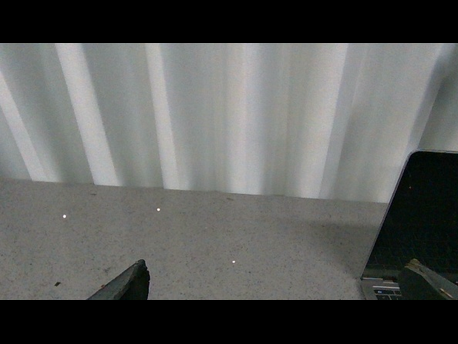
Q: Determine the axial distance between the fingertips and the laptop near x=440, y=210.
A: around 0.240 m
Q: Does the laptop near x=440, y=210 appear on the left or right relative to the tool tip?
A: right
